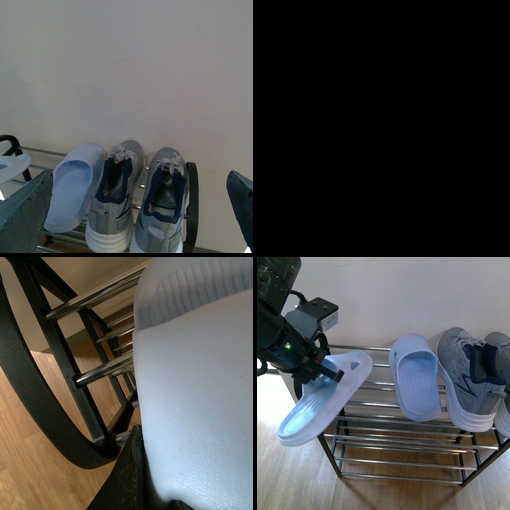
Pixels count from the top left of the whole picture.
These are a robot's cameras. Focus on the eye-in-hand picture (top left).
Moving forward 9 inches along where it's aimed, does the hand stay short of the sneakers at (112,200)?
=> no
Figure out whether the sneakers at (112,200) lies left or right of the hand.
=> left
